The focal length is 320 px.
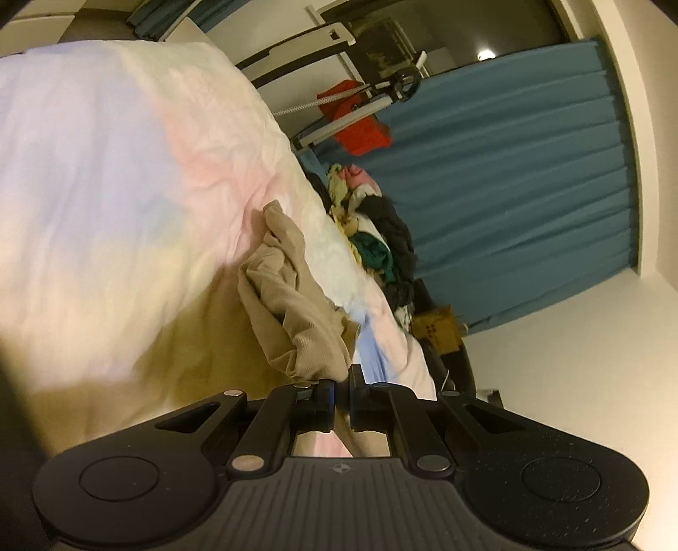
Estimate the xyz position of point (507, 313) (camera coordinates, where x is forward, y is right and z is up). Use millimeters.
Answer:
(2145, 1238, -135)

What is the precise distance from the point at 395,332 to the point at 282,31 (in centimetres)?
175.5

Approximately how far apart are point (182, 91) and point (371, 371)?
605mm

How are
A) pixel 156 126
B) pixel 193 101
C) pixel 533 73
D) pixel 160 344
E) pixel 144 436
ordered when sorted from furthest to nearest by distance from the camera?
pixel 533 73 > pixel 193 101 > pixel 156 126 > pixel 160 344 > pixel 144 436

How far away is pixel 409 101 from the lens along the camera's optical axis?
1.397 m

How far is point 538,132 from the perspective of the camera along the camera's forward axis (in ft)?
4.531

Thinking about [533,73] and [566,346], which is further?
[566,346]

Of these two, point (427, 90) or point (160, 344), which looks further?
point (427, 90)

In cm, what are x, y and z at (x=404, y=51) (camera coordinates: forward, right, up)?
(143.9, 36.7, 145.1)

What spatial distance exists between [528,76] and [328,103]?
1162 mm

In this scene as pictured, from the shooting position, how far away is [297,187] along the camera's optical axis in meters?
0.614

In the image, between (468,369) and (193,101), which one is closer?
(193,101)

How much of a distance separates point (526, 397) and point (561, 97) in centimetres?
184.3

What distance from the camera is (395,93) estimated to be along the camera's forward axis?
0.948 m

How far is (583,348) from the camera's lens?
1.618 metres

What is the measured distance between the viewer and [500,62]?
3.871 feet

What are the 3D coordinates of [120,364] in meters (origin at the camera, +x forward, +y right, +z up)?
(0.199, -0.176, -0.054)

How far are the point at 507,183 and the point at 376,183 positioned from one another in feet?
2.665

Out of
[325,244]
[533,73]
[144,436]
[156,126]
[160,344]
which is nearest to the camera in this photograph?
[144,436]

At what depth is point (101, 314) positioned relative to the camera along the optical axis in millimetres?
194

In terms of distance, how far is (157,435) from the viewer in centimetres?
6.3

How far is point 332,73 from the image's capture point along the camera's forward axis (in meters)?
1.405

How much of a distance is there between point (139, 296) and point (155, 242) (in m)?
0.061
